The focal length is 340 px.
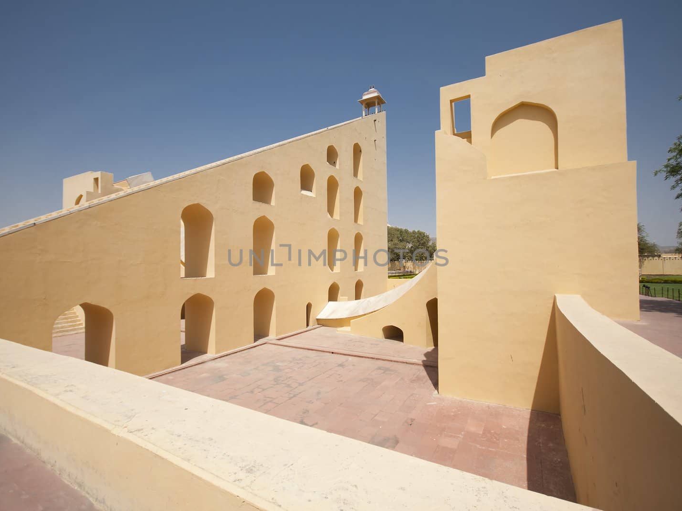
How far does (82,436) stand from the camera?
5.89 ft

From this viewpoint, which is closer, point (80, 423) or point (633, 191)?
point (80, 423)

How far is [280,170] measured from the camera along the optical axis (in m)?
12.3

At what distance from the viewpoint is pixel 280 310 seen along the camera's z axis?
1238cm

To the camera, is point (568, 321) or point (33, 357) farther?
point (568, 321)

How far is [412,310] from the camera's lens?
35.8 ft

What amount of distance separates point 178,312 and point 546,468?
804cm

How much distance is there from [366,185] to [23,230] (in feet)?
48.8

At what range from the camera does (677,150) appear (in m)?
11.6

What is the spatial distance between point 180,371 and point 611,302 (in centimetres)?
899

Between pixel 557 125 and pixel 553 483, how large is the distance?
574 cm

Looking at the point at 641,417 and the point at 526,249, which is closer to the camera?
the point at 641,417

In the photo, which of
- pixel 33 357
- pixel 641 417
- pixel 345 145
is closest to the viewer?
pixel 641 417

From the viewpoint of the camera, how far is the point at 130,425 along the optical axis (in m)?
1.67

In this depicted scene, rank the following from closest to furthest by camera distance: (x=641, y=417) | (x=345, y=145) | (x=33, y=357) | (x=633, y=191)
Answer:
(x=641, y=417), (x=33, y=357), (x=633, y=191), (x=345, y=145)

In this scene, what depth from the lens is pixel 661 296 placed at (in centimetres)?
1554

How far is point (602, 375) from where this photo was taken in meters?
2.30

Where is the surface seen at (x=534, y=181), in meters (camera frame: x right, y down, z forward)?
(3.26, -1.25, 5.75)

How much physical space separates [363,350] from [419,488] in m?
9.19

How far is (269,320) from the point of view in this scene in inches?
486

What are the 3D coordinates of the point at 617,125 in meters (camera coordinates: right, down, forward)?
(4.62, -2.17, 5.72)

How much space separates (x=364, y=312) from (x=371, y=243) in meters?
7.29

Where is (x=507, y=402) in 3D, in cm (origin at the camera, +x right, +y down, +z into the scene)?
(296, 262, 605)
